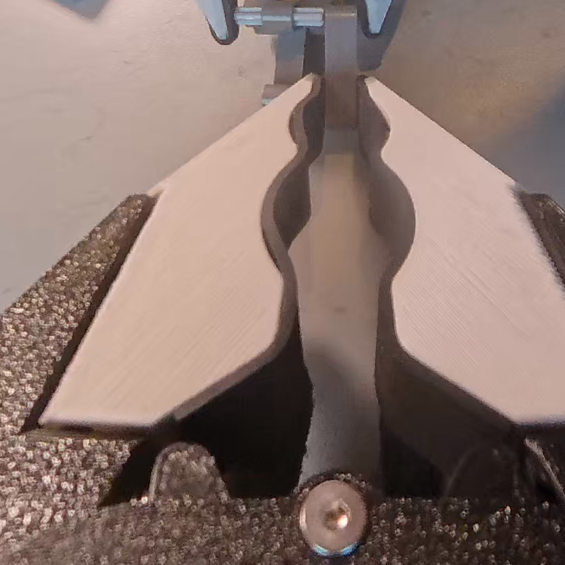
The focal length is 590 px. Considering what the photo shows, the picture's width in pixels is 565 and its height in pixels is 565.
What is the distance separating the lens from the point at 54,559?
59 millimetres

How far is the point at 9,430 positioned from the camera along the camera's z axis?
0.072 m

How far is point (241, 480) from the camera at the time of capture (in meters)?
0.157

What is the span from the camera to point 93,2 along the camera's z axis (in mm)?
178

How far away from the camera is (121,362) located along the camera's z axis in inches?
3.02

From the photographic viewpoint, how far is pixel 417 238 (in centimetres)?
8.7

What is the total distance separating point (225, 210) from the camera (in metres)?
0.095
